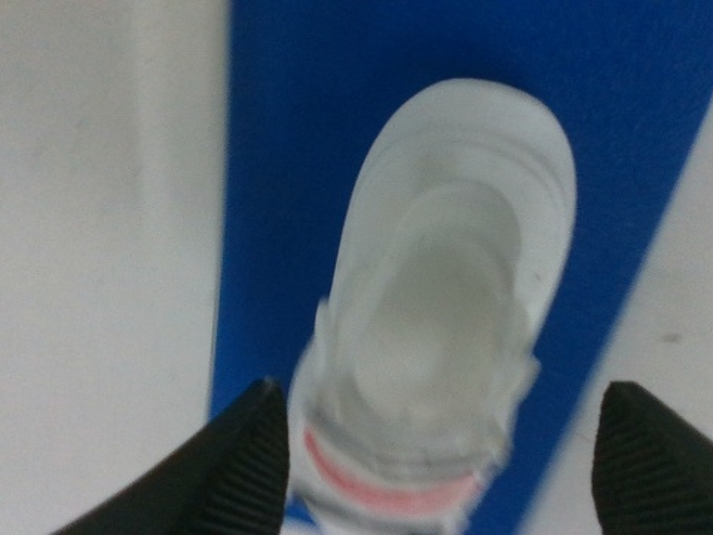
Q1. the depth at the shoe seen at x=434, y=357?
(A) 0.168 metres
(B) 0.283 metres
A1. (A) 0.168 metres

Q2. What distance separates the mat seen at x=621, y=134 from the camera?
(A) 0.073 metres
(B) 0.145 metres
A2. (B) 0.145 metres

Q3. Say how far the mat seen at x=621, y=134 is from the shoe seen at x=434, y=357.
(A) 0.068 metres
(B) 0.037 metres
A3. (A) 0.068 metres

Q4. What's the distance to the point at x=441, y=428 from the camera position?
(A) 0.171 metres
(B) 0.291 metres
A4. (A) 0.171 metres

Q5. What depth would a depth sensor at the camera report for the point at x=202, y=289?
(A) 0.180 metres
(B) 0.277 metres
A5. (A) 0.180 metres

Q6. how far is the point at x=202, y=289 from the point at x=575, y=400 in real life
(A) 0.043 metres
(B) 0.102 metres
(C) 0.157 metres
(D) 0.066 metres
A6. (B) 0.102 metres

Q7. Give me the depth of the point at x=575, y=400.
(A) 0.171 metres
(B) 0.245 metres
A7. (A) 0.171 metres

